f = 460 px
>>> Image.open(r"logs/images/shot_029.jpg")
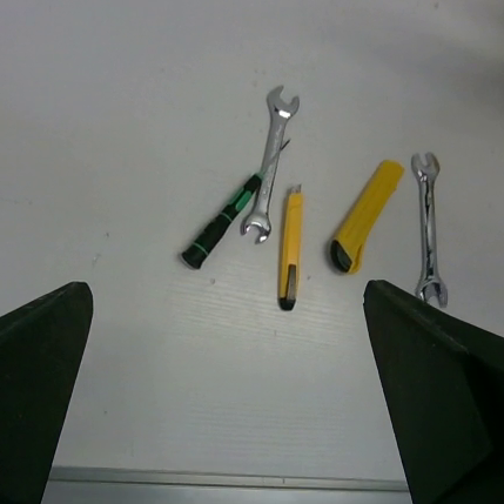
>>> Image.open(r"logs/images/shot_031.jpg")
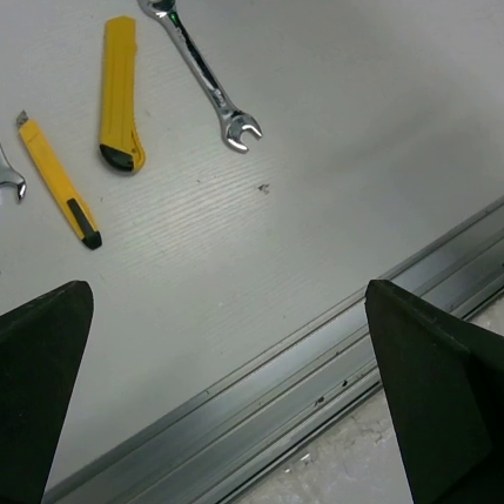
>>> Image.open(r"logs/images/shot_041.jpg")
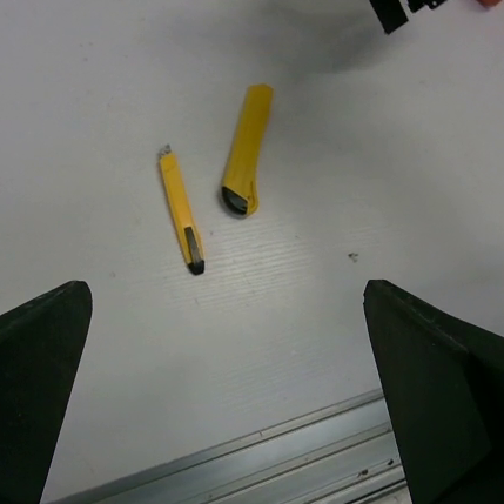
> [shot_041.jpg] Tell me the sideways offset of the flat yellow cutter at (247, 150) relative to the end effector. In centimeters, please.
right by 0.9 centimetres
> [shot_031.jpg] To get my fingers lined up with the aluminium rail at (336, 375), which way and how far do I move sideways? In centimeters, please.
right by 8.1 centimetres
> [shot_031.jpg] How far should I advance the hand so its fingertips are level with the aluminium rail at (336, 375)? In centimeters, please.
approximately 6.9 centimetres
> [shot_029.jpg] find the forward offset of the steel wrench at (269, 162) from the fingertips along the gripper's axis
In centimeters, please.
approximately 22.2 centimetres
